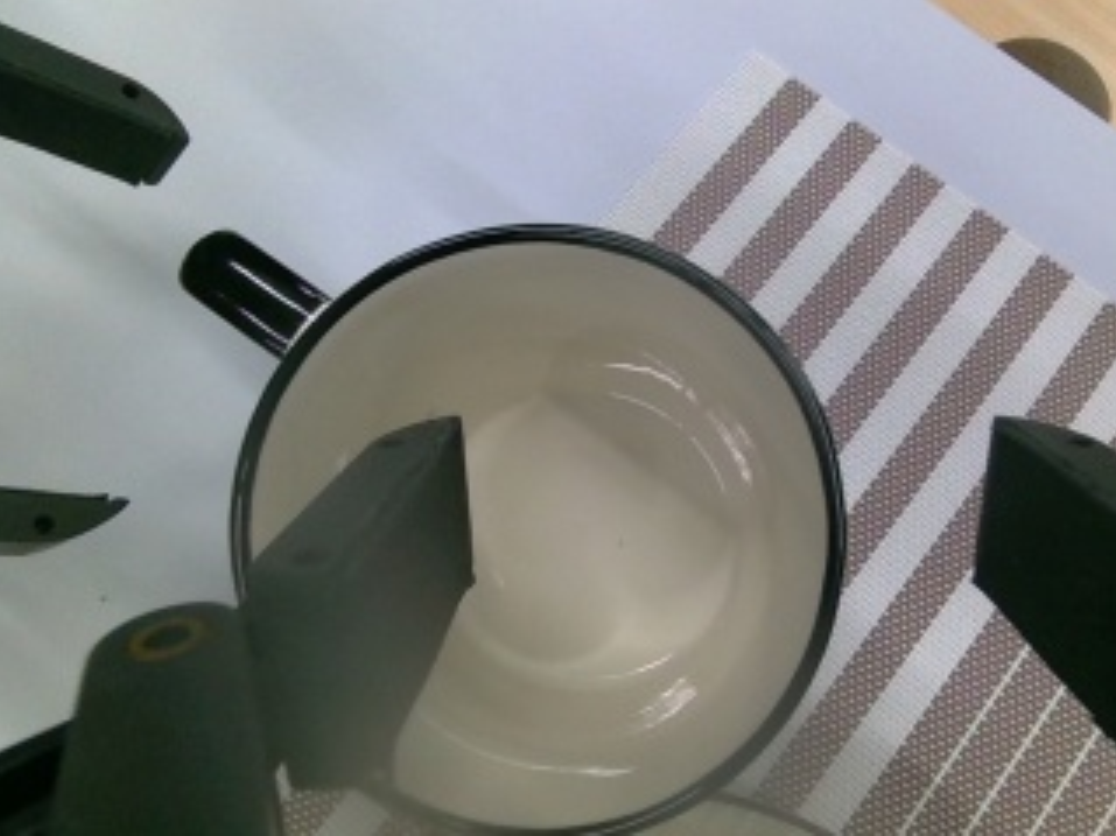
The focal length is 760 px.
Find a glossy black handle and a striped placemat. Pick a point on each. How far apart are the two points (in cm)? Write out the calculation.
Glossy black handle: at (239, 281), depth: about 13.1 cm
Striped placemat: at (949, 334), depth: about 21.4 cm
Difference in the image plane: about 15.4 cm
Depth difference = 21.4 - 13.1 = 8.3 cm
Distance = sqrt(difference in the image plane^2 + depth difference^2) = sqrt(15.4^2 + 8.3^2) = 17.5 cm
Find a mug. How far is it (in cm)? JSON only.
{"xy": [624, 669], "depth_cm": 19.5}
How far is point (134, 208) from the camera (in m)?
0.221
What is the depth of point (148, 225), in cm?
21.9
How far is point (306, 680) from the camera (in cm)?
6.7
